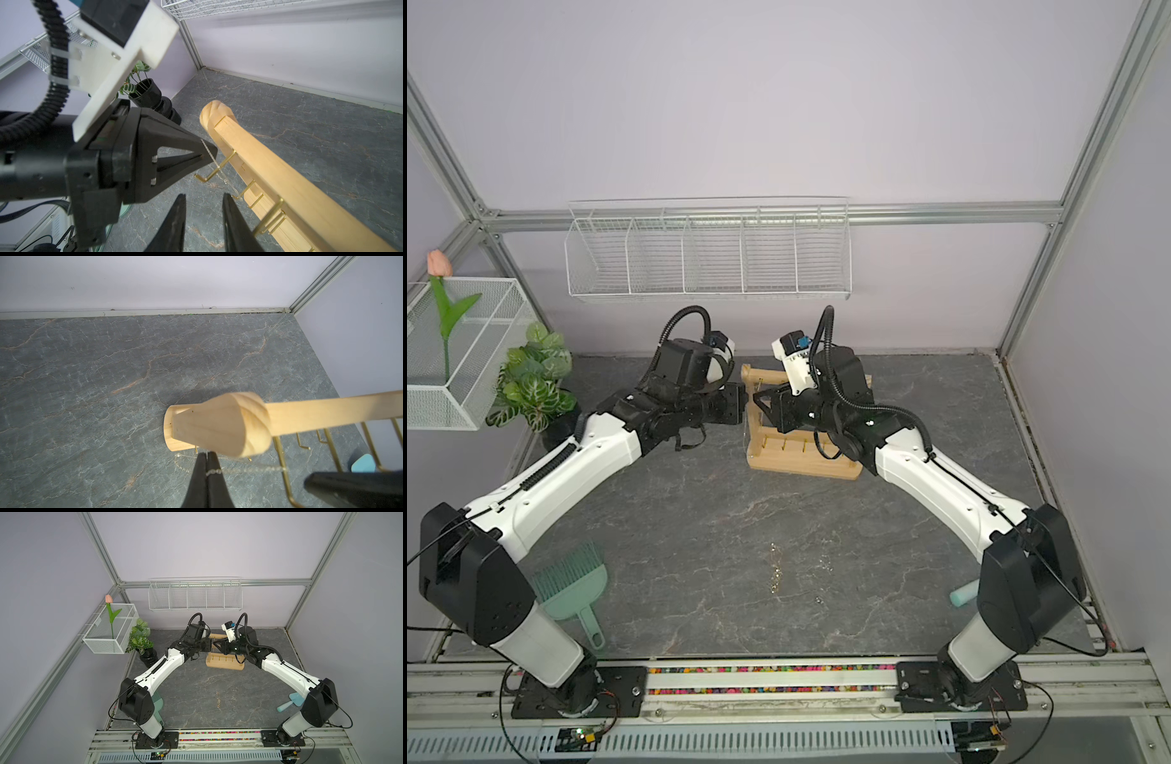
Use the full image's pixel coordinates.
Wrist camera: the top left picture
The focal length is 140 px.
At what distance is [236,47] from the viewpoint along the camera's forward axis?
52.2 cm

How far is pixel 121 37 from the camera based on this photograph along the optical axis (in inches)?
3.10

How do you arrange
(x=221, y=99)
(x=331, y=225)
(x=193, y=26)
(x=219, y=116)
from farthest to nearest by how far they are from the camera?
(x=193, y=26) > (x=221, y=99) > (x=219, y=116) > (x=331, y=225)

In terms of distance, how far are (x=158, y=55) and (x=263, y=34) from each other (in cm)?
44.5

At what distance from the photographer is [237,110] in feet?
1.567

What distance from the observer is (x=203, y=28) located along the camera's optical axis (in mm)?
574

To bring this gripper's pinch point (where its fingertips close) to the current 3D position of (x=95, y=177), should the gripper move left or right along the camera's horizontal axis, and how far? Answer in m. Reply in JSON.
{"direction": "left", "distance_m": 0.057}

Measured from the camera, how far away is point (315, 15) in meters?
0.314

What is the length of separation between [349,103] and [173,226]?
482mm

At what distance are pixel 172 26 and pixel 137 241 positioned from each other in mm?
461

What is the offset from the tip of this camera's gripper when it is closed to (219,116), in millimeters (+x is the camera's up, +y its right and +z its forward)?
(56, 16, 45)

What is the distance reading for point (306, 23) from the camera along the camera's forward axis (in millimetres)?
332

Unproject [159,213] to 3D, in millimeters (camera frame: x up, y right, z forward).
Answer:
(-229, -116, 380)

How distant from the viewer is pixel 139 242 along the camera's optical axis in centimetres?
35.8

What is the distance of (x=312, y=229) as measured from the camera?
0.078 metres

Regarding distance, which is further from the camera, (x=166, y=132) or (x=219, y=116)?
(x=219, y=116)

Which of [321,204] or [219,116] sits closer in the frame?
[321,204]

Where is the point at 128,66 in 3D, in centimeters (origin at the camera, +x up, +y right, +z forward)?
(3.2, -4.4, 8.5)

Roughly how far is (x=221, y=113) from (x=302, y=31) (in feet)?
1.209

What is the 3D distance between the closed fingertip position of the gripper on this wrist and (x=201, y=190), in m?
0.301

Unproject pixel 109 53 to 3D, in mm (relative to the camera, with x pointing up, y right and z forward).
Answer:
(39, -57, 86)

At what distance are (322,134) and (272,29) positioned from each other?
289mm

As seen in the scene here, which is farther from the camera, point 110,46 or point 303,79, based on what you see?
point 303,79

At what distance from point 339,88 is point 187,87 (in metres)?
0.532

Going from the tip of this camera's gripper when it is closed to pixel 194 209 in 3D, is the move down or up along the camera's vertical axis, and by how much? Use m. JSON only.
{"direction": "down", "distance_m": 0.152}

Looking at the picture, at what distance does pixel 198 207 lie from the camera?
0.351 meters

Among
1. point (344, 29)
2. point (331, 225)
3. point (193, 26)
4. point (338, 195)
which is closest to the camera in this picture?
point (331, 225)
